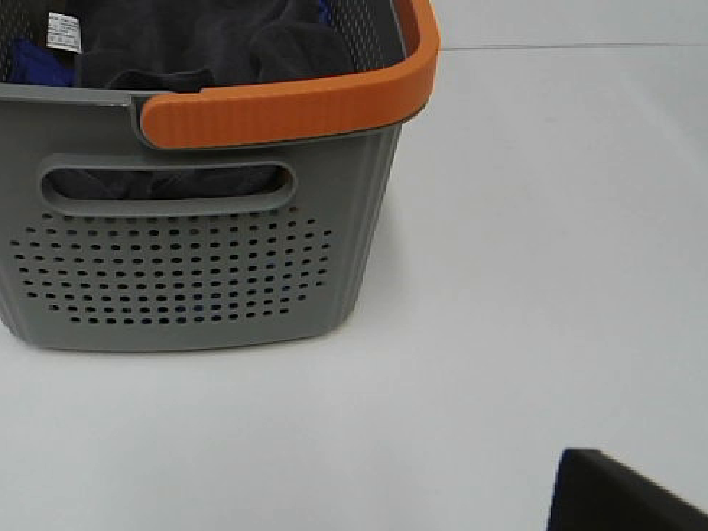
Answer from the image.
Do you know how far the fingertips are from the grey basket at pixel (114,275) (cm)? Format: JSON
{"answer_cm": 28.1}
